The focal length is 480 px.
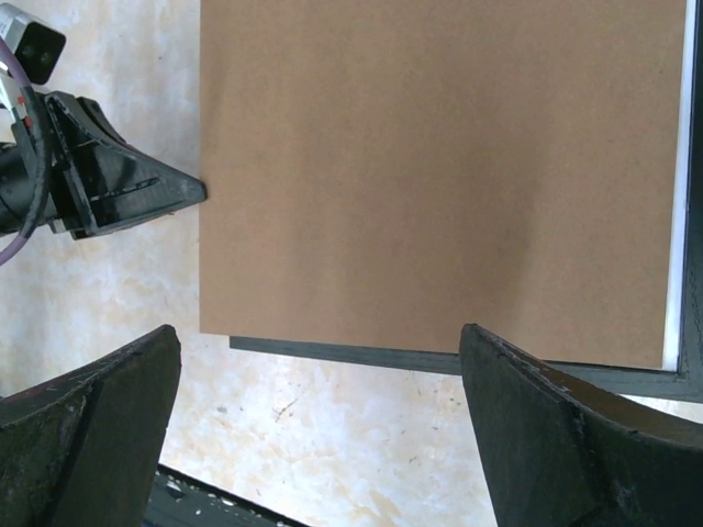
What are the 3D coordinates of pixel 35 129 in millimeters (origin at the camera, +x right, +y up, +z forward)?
(-206, 88, 300)

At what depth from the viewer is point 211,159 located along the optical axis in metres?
0.343

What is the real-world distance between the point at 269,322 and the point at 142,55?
301mm

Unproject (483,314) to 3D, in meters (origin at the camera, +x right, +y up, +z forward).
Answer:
(0.090, -0.035, 0.327)

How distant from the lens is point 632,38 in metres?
0.293

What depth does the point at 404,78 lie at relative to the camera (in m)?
0.312

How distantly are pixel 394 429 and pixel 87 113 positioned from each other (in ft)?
1.086

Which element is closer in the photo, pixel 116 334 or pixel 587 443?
pixel 587 443

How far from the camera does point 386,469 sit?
0.373 meters

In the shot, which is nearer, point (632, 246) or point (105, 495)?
point (105, 495)

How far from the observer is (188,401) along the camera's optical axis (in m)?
0.450

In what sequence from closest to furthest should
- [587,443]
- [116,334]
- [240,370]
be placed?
1. [587,443]
2. [240,370]
3. [116,334]

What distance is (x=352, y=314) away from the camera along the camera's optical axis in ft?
1.078

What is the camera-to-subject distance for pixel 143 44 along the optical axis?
0.447 metres

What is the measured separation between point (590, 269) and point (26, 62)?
40.5 centimetres

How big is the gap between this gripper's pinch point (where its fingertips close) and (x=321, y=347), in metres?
0.235

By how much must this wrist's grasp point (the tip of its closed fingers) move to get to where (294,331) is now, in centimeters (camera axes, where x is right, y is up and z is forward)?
(-3.0, -2.7, 18.9)

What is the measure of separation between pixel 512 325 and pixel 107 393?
0.912ft

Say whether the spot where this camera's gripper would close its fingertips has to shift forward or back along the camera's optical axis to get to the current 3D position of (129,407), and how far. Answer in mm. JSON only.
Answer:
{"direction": "back", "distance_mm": 43}

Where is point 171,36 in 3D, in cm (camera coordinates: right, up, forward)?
(-16.7, 21.0, 43.2)

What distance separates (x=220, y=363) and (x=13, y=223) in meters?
0.201

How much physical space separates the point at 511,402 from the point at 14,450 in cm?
9.5

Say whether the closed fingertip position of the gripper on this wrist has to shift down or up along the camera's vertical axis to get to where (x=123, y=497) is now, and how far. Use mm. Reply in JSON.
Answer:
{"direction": "down", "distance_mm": 31}

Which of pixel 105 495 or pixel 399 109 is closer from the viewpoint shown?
pixel 105 495

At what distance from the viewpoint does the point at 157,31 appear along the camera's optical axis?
43.9 centimetres

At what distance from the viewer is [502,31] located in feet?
1.046

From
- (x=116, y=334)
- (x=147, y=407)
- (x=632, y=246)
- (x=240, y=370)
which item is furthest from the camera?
(x=116, y=334)
